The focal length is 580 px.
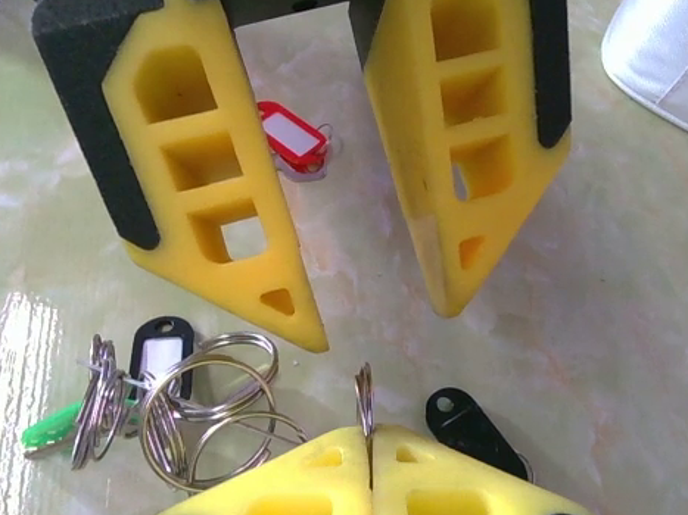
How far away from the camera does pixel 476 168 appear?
0.361ft

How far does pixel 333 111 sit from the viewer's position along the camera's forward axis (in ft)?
0.971

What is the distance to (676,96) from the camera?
0.314 m

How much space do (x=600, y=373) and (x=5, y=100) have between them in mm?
300

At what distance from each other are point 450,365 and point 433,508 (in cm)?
17.0

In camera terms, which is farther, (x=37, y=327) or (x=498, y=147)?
(x=37, y=327)

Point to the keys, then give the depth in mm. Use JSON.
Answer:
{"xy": [165, 361], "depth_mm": 215}

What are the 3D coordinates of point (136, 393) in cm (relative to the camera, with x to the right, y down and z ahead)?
(-7.6, 5.0, 21.3)

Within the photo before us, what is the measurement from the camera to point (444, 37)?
0.324ft

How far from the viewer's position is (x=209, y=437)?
0.213m

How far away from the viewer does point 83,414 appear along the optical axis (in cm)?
20.7

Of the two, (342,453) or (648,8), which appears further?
(648,8)

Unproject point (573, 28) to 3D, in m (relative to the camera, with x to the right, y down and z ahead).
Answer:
(0.148, -0.148, 0.358)

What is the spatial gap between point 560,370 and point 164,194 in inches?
8.09

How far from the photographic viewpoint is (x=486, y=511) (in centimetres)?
7.1

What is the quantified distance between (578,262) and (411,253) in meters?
0.082

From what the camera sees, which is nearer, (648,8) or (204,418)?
(204,418)

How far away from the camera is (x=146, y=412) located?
20.2cm
